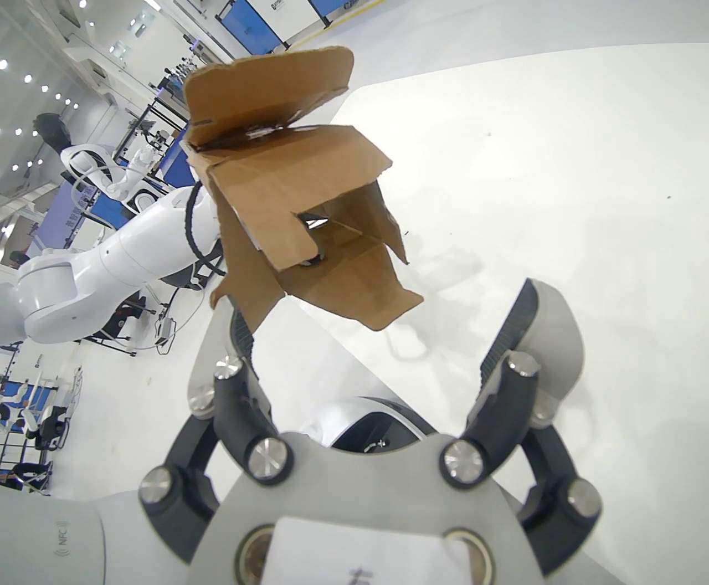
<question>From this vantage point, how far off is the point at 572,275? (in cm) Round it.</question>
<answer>28 centimeters.</answer>
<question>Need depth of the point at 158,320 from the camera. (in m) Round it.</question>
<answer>2.84 meters.</answer>
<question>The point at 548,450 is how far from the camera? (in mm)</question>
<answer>68 millimeters.</answer>
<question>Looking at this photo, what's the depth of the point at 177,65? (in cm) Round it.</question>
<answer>509 centimeters.</answer>
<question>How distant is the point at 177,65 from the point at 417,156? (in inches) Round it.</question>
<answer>289 inches.</answer>
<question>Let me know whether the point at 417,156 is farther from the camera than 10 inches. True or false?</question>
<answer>True.</answer>
